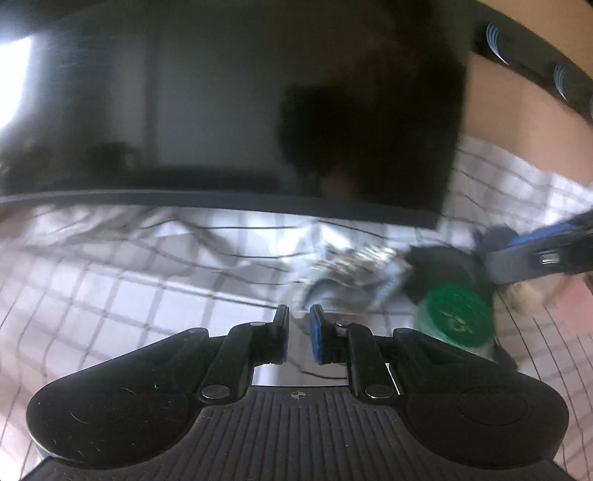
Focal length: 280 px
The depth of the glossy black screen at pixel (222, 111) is 206 millimeters.
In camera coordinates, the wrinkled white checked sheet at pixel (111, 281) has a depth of 207 millimeters.
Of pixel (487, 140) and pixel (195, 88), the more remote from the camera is pixel (487, 140).
